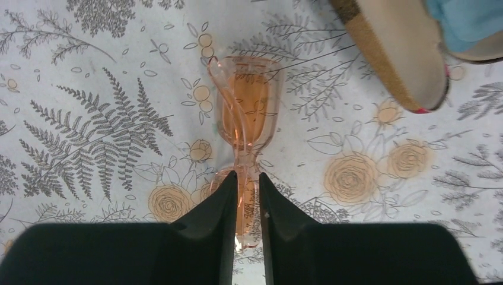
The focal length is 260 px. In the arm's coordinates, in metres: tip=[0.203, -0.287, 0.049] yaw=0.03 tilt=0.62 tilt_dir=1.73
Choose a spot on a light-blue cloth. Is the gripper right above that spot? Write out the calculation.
Light-blue cloth: at (470, 18)
Going straight down, the gripper lands at: (255, 154)
Gap right in the picture: about 0.127 m
Gap up in the picture: about 0.090 m
Picture right, in the arm's axes = (cos(yaw), sin(yaw)) = (cos(0.03), sin(0.03)) = (1.000, 0.030)
Picture up, in the arm's axes = (-sin(yaw), cos(yaw)) = (-0.030, 1.000)
Move = gap right * picture right + gap up * picture up = 0.127 * (1.000, 0.030) + 0.090 * (-0.030, 1.000) = (0.124, 0.094) m
Goal = tip + move = (0.203, -0.287) + (0.124, 0.094) = (0.327, -0.193) m
Distance to move = sqrt(0.124^2 + 0.094^2) = 0.156 m
Lined up (within 0.02 m)? 0.156 >= 0.02, so no
